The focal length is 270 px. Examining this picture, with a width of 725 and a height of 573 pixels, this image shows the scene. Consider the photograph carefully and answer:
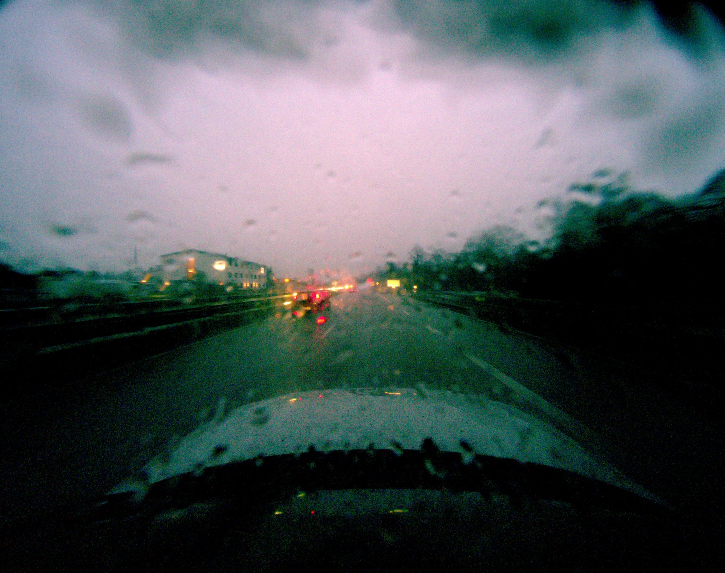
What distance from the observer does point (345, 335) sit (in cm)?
849

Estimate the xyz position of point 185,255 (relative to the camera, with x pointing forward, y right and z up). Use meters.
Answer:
(67.66, -45.47, 7.18)

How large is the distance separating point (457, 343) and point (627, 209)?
2019cm

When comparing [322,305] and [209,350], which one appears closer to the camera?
[209,350]

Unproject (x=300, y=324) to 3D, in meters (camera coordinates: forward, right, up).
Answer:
(12.48, -3.10, -1.78)

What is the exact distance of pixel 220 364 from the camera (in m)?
5.63

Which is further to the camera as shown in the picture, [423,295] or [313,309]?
[423,295]

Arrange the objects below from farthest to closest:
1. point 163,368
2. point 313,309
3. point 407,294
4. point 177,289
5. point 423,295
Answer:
point 423,295 > point 407,294 > point 177,289 > point 313,309 > point 163,368

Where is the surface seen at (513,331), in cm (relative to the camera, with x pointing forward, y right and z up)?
(974, 525, -167)

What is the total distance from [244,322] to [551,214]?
36.8 metres

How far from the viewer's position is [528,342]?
25.1ft

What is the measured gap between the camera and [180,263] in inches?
2658

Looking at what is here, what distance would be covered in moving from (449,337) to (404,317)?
193ft

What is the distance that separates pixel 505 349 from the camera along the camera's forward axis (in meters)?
6.72

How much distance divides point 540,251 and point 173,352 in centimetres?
2680

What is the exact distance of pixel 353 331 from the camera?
30.0ft

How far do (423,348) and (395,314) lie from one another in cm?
6026

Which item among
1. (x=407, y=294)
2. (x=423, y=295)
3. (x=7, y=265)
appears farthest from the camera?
(x=423, y=295)

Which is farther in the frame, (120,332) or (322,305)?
(322,305)

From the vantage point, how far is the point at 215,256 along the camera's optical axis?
68.0 m

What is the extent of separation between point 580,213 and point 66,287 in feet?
182

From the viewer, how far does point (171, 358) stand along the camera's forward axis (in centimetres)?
600

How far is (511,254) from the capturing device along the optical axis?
121 ft
